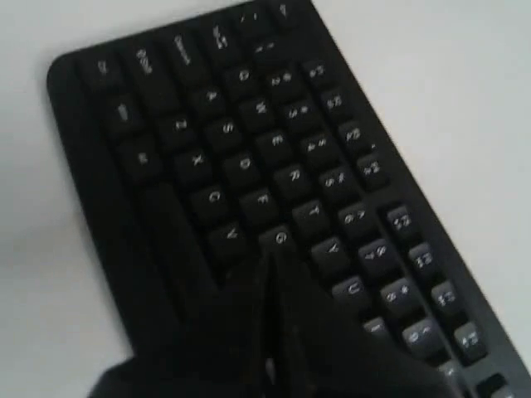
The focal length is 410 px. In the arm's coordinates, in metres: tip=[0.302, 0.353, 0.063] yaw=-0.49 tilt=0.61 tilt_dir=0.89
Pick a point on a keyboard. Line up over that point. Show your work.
Keyboard: at (250, 124)
Spot straight below the gripper: (249, 292)
Error right in the picture ≈ -0.002 m
Error up in the picture ≈ 0.075 m
Picture right, in the arm's axes = (cos(yaw), sin(yaw)) = (cos(-0.49), sin(-0.49)) = (0.882, -0.471)
Picture up, in the arm's axes = (-sin(yaw), cos(yaw)) = (0.471, 0.882)
Move = error right × picture right + error up × picture up = -0.002 × (0.882, -0.471) + 0.075 × (0.471, 0.882) = (0.034, 0.067) m
Goal = tip + move = (0.302, 0.353) + (0.034, 0.067) = (0.336, 0.420) m
Length of the move = √(0.034² + 0.067²) = 0.075 m
Lined up already (within 0.02 m)? 0.075 ≥ 0.02, so no
